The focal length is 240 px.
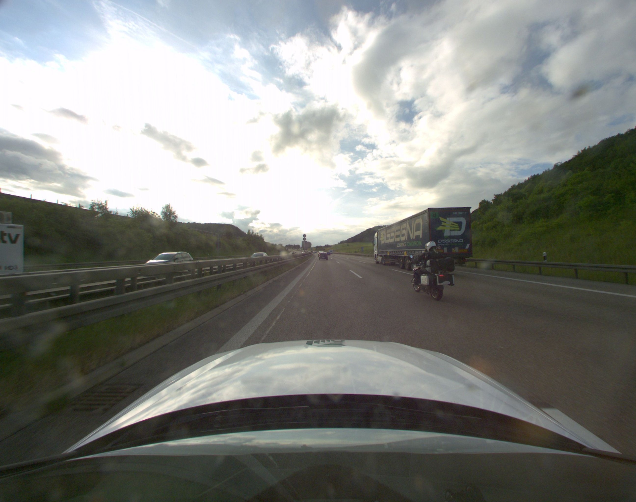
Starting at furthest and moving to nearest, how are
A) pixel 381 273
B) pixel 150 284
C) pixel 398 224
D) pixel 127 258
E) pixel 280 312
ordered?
pixel 127 258, pixel 398 224, pixel 381 273, pixel 150 284, pixel 280 312

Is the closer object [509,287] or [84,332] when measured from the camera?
[84,332]

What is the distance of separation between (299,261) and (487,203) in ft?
112

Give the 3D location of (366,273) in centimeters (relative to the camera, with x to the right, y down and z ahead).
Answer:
(298, 164, 1617)

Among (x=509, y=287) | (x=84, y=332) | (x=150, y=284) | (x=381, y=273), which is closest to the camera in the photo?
(x=84, y=332)

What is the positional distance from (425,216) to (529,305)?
9117mm

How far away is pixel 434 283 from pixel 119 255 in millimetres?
36563

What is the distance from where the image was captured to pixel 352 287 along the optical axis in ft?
33.2

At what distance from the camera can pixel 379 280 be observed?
12.3m

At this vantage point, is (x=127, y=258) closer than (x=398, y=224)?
No

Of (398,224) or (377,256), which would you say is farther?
(377,256)

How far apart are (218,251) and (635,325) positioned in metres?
65.8

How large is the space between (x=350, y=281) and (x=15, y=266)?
1579 centimetres

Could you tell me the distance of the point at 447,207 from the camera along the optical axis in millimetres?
13269

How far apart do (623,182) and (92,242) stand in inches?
2063

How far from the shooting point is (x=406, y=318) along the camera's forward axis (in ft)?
17.7

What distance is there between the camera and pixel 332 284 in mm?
11372

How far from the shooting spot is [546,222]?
83.1 feet

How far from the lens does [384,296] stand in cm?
812

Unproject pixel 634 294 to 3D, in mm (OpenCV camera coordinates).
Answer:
(9934, 1410, 7571)

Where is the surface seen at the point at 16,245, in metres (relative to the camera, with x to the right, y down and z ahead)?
(-14.29, -0.21, 11.10)

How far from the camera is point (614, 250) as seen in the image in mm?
14648

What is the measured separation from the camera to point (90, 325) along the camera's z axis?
331 cm
